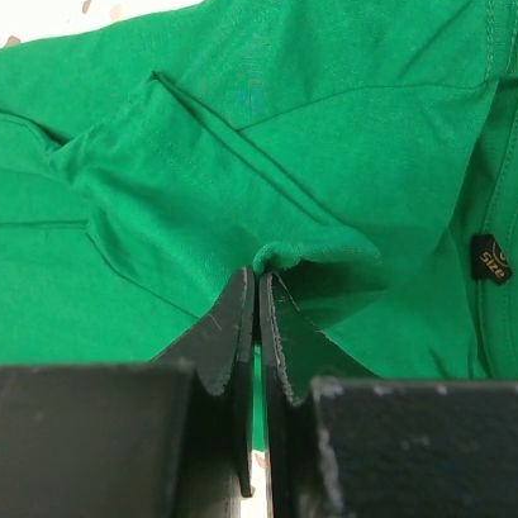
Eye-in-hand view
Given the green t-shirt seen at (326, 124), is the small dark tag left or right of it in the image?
Right.

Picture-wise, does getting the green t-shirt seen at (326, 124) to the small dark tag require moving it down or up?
Down.

